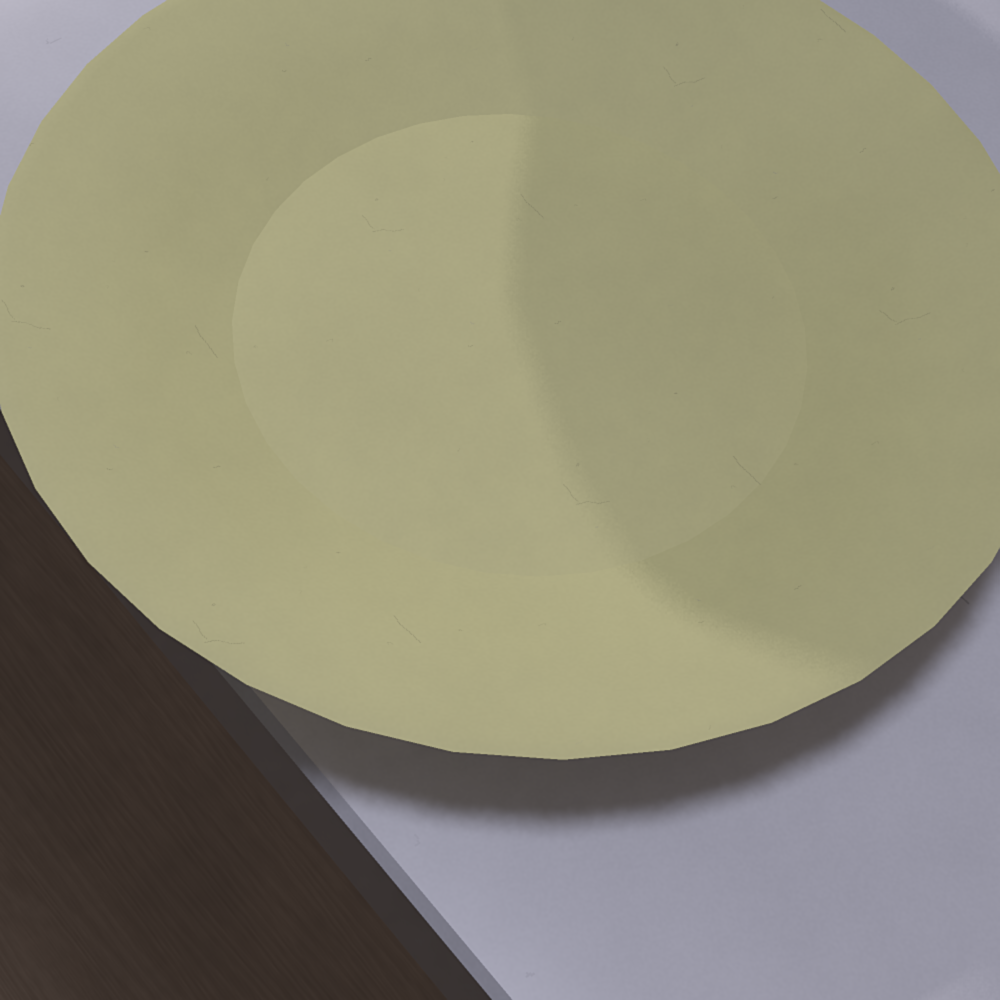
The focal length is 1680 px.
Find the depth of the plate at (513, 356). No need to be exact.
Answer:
approx. 0.32 meters
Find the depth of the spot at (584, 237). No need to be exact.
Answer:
approx. 0.34 meters
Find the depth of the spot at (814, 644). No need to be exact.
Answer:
approx. 0.28 meters
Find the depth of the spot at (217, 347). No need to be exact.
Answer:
approx. 0.32 meters
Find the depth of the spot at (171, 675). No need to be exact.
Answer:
approx. 1.10 meters
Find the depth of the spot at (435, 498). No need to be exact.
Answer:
approx. 0.30 meters
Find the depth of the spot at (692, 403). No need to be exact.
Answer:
approx. 0.32 meters
